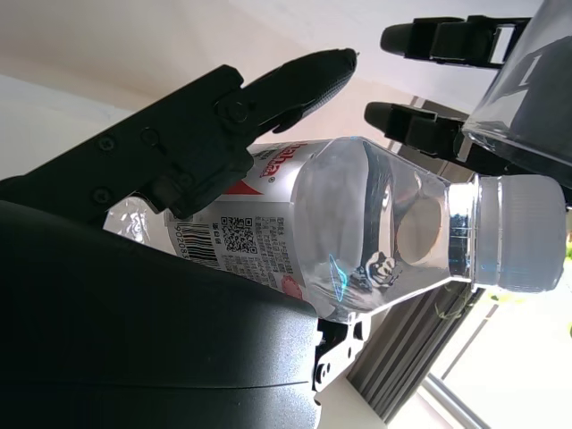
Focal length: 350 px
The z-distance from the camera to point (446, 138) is 23cm.
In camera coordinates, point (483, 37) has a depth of 20cm.
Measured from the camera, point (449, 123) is 23cm away.
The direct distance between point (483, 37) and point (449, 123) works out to 5cm.
